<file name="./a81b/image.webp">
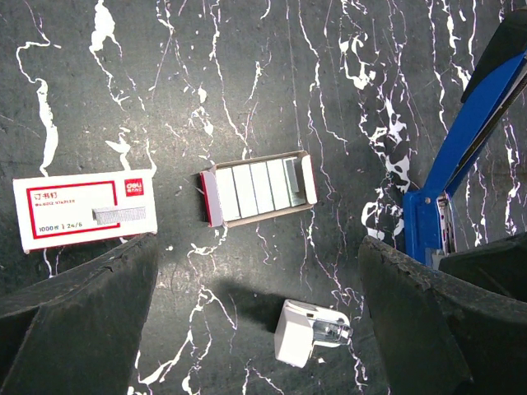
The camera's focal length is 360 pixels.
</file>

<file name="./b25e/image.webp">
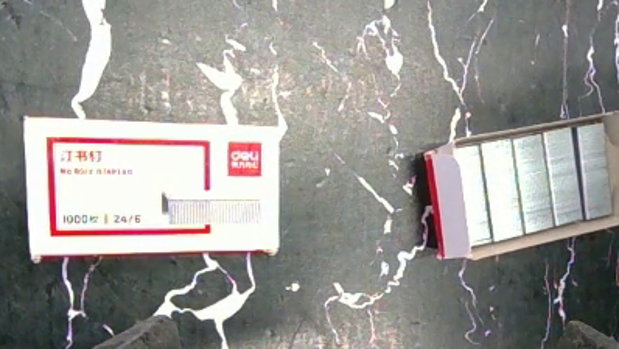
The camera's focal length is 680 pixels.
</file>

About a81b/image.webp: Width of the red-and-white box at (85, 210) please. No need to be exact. 4 centimetres.
